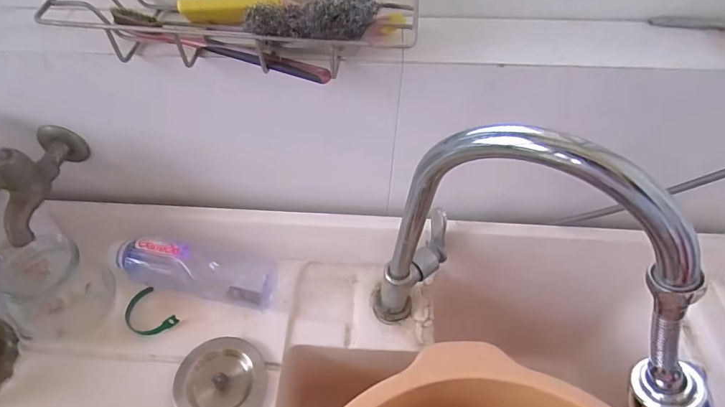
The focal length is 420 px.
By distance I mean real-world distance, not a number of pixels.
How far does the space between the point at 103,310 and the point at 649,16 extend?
591 mm

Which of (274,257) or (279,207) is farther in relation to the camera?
(279,207)

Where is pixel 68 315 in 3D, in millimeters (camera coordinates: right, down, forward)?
(-310, 118, 431)

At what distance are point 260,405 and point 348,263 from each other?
0.182 meters

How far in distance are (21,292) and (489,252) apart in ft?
1.980

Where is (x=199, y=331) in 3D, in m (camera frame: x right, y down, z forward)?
(-0.175, 0.137, 0.446)

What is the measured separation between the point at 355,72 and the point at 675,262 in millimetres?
389

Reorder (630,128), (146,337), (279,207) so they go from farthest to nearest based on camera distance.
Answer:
(279,207)
(146,337)
(630,128)

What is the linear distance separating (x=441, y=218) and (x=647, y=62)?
0.211m

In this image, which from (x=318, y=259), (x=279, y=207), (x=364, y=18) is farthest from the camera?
(x=279, y=207)

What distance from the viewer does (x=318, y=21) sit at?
27.8 centimetres

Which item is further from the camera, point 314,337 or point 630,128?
point 314,337

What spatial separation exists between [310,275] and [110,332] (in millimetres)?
218

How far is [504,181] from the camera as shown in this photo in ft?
1.505

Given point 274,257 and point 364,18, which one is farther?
point 274,257

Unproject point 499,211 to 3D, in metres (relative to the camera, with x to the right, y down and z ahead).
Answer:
(0.152, 0.009, 0.480)

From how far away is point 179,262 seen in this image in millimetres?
424

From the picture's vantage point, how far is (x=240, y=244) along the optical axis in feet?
1.613

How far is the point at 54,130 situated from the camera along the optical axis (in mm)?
423

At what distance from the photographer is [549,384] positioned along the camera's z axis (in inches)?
16.12

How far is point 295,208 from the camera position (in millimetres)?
576

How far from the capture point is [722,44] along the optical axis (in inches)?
14.18

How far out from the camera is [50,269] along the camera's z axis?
442mm
